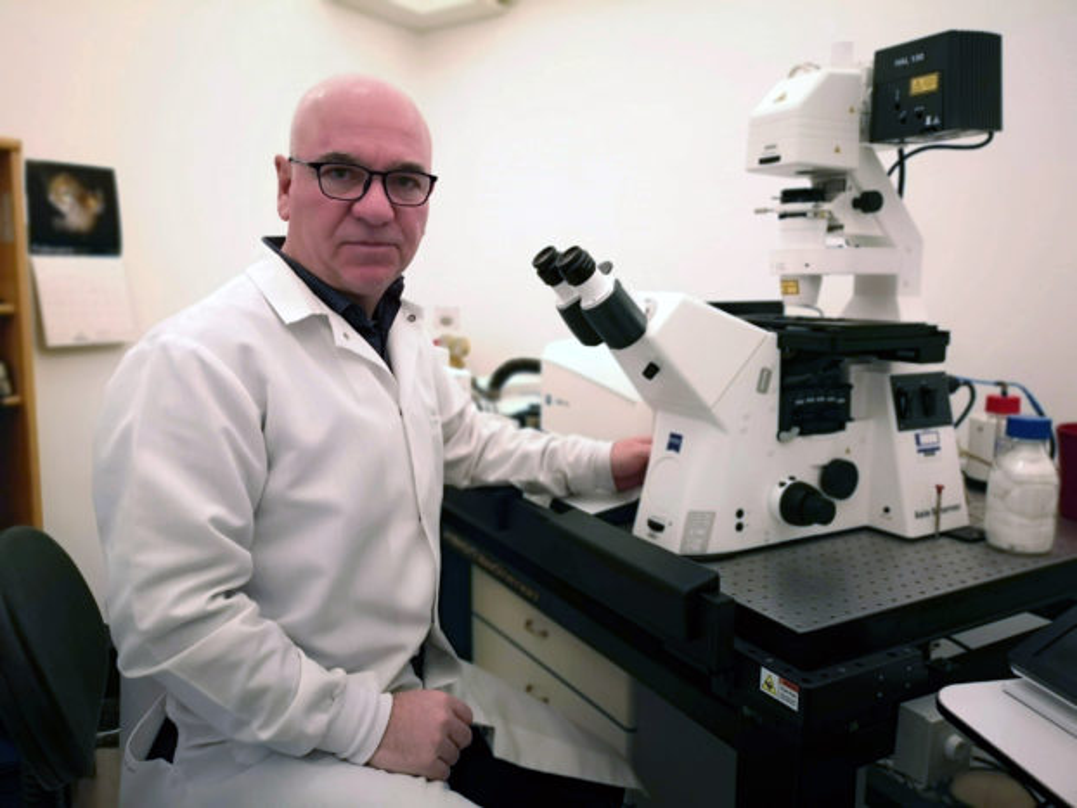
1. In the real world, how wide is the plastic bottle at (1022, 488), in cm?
8.3 centimeters.
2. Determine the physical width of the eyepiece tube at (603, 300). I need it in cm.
5.3 centimeters.
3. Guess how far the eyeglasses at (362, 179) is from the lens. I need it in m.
1.157 meters.
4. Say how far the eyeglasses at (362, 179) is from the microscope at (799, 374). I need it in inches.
22.8 inches.
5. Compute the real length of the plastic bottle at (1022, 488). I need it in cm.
16.3 centimeters.
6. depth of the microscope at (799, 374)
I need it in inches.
48.6 inches.
